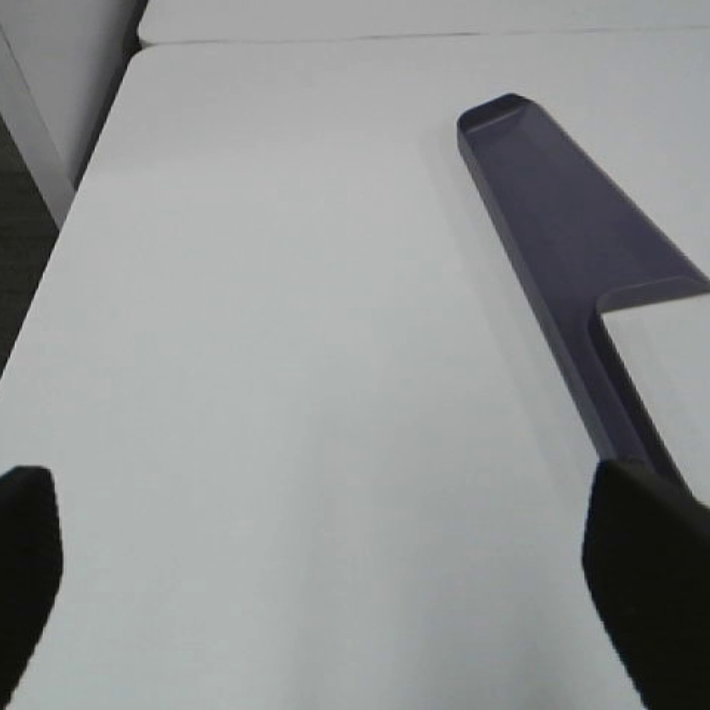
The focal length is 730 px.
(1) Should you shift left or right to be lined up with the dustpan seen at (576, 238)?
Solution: right
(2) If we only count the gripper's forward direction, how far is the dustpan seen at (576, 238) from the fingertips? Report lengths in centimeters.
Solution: roughly 36.2 cm
